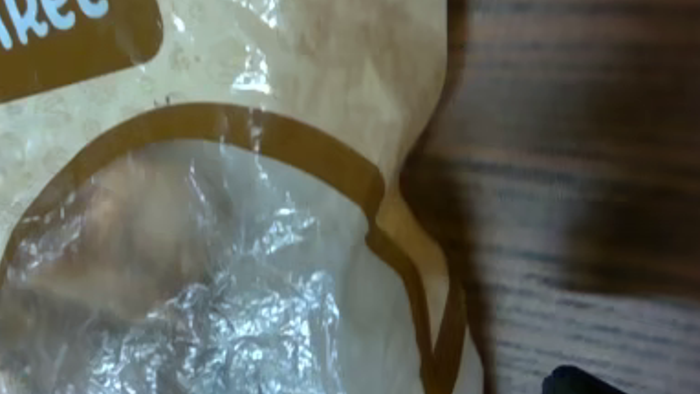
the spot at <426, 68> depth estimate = 4 inches.
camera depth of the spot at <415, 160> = 5 inches.
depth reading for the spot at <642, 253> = 4 inches.
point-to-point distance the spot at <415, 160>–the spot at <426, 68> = 1 inch.
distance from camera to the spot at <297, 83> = 3 inches.
